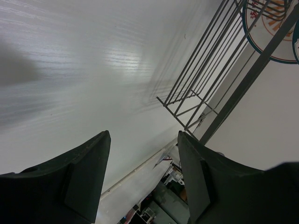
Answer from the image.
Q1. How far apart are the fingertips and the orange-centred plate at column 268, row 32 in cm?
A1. 34.4 cm

